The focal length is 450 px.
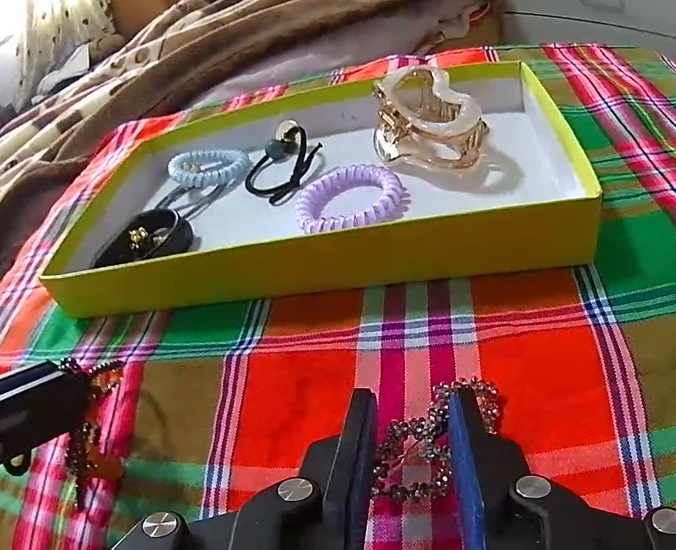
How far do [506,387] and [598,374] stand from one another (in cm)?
3.1

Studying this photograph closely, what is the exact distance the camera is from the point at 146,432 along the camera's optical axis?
0.159 metres

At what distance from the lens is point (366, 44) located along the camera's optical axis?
2.025 ft

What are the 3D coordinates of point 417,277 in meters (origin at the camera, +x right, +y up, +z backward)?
(0.031, -0.001, -0.171)

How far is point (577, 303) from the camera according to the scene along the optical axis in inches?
5.75

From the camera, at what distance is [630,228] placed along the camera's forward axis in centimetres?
16.1

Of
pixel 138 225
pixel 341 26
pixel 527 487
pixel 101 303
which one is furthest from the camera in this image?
pixel 341 26

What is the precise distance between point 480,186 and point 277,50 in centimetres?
48.4

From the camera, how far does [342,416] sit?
0.142 m

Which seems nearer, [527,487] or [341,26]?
[527,487]

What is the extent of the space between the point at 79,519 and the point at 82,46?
103.54 inches

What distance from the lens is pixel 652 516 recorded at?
5.6 centimetres

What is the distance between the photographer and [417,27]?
669mm

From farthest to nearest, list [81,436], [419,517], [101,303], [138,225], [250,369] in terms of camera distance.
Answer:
[138,225]
[101,303]
[250,369]
[81,436]
[419,517]

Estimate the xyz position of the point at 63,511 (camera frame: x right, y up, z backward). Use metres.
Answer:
(-0.121, -0.095, -0.143)

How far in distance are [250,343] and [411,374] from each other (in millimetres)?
68

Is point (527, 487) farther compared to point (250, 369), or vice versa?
point (250, 369)

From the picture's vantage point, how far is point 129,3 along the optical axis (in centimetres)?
179.6

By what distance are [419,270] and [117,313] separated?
15.8 cm

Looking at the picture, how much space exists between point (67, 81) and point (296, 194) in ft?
7.581

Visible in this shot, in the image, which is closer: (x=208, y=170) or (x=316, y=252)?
(x=316, y=252)

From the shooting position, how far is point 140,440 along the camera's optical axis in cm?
15.7

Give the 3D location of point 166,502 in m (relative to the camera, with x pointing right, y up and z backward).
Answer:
(-0.064, -0.079, -0.136)
